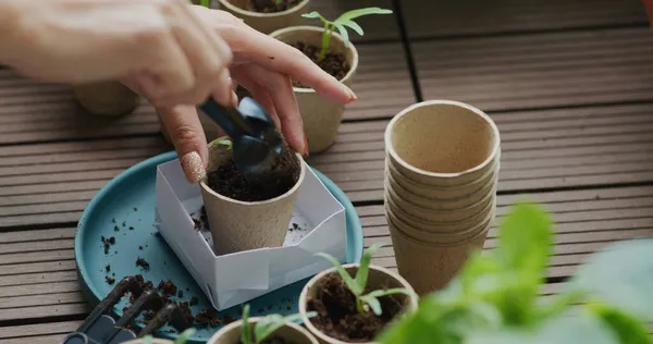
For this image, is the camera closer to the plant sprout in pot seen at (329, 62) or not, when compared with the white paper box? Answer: no
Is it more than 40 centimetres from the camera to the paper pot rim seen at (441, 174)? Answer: yes
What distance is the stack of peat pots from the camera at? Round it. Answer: ~93 centimetres
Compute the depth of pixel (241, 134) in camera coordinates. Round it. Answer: ~94 centimetres
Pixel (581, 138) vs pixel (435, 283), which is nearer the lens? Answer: pixel (435, 283)
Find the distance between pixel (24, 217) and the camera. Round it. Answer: ~110 centimetres
